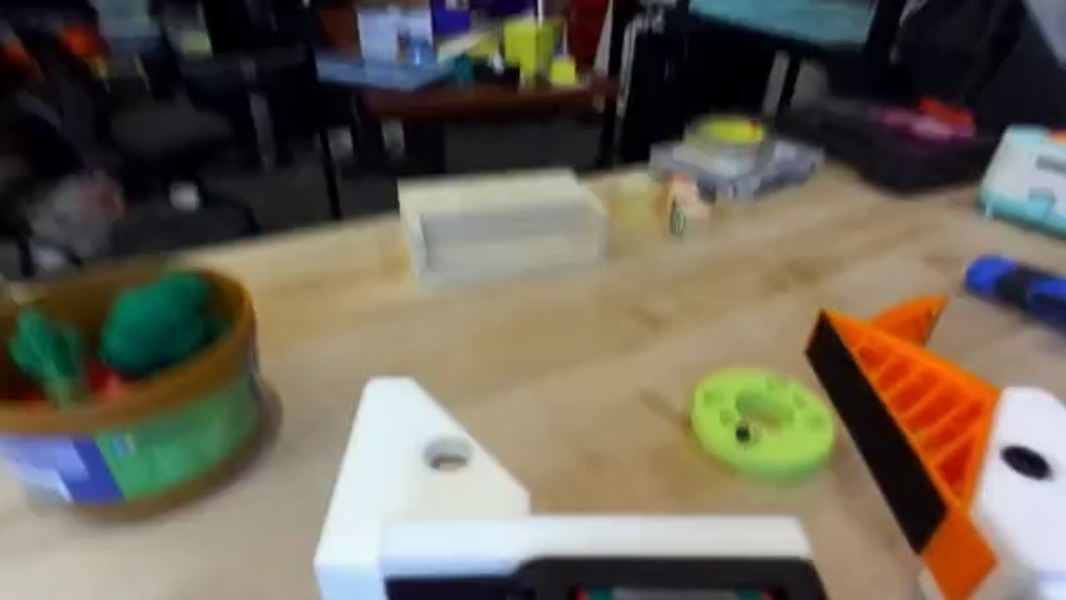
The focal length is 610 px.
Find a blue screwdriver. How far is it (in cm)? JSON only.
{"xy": [1016, 287], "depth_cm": 52.7}
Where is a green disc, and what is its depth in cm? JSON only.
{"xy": [765, 422], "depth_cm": 40.9}
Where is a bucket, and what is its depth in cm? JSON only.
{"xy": [135, 392], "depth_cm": 28.0}
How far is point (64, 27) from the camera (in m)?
2.83
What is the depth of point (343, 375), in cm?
43.8
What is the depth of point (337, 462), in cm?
37.0
